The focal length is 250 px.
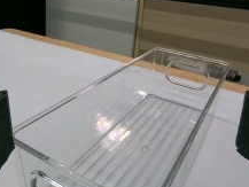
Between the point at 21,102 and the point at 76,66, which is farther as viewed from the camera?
the point at 76,66

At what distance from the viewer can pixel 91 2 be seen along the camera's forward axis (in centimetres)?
159.1

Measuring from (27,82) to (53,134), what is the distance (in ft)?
0.711

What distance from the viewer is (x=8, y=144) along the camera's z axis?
87 mm

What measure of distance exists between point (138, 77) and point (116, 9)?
132.0 centimetres

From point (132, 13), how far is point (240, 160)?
1.362 m

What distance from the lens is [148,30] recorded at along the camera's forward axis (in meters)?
1.527

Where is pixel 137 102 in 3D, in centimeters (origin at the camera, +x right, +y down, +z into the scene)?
(1.6, 1.2, 34.8)

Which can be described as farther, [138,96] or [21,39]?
[21,39]

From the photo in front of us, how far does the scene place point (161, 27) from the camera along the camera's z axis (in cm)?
148.6

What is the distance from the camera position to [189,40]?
1.442 m

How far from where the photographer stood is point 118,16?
1551 mm

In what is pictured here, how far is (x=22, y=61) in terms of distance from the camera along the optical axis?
45.4cm

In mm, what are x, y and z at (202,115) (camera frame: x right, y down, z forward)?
(58, 16, 193)

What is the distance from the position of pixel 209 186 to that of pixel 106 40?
150.7cm

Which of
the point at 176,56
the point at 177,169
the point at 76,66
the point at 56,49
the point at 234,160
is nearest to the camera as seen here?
the point at 177,169

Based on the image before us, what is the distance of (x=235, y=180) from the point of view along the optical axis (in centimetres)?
23.7

